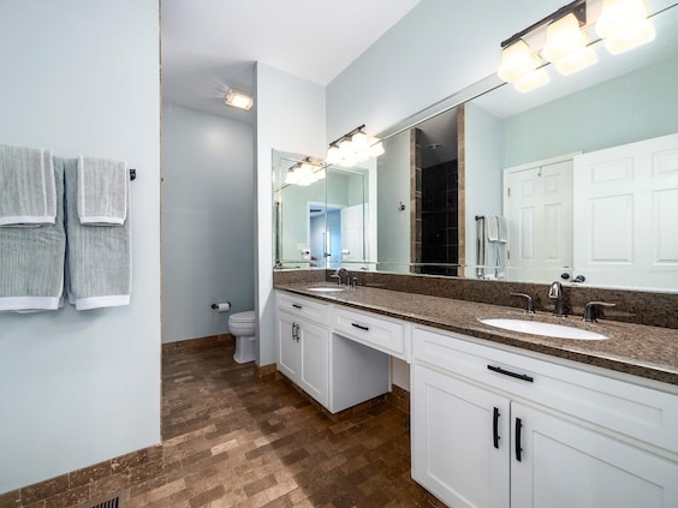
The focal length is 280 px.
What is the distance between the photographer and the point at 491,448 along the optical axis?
1.01m

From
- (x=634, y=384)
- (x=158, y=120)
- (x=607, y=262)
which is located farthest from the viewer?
(x=158, y=120)

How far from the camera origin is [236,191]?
3.48 metres

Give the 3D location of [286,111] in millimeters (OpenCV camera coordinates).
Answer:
(-492, -1330, 2600)

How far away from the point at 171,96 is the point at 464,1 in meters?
2.81

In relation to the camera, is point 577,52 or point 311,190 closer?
point 577,52

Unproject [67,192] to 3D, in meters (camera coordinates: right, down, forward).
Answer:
(-1.22, -0.27, 1.22)

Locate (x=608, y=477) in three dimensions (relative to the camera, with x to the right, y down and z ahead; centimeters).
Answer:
(71, 59, 77)

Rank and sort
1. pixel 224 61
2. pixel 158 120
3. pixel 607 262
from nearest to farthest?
1. pixel 607 262
2. pixel 158 120
3. pixel 224 61

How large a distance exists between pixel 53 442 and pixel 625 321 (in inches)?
97.5

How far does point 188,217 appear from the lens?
3169 mm

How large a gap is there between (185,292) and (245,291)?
2.27 feet

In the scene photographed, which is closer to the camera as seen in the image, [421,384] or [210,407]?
[421,384]

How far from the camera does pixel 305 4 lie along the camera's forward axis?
1.89m

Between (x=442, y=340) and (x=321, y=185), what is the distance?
2.06 metres

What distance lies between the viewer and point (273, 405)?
2044mm

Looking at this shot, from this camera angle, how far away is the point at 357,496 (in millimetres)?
1289

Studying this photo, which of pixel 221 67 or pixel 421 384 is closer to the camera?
pixel 421 384

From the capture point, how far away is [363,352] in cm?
193

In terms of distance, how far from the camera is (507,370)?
95cm

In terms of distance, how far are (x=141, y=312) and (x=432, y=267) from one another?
5.70ft

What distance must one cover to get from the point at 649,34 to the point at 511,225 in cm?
84

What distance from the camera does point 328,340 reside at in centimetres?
180
